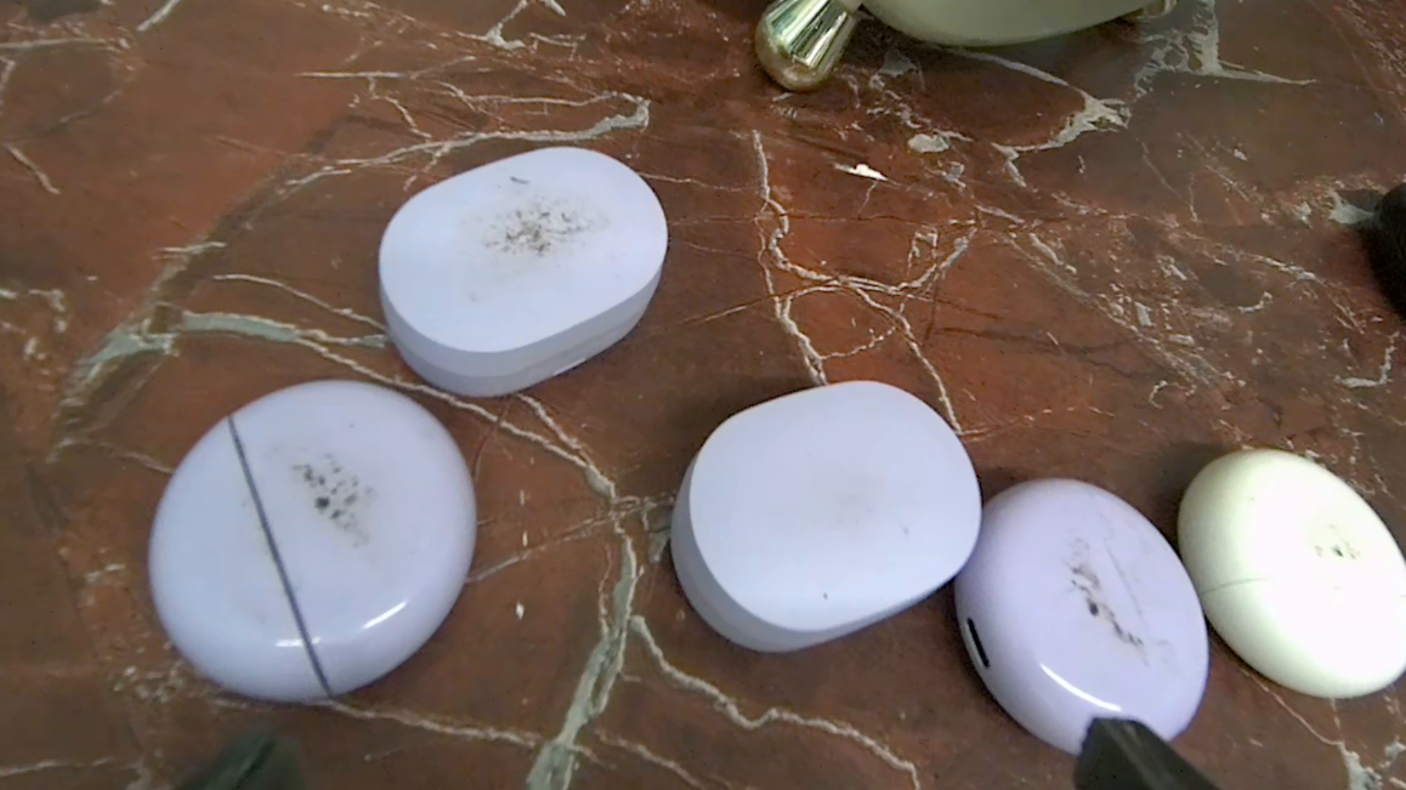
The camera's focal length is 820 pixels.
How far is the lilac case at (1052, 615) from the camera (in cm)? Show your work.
Physical size ~ 4.8 cm
Endpoints: (960, 629), (1195, 596)
Apparent size = sqrt((1195 - 960)**2 + (629 - 596)**2) = 237 px
Depth = focal length * physical size / apparent size = 820 * 4.8 / 237 = 16.6 cm
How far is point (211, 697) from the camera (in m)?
0.133
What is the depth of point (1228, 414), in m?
0.217
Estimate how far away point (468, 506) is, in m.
0.142
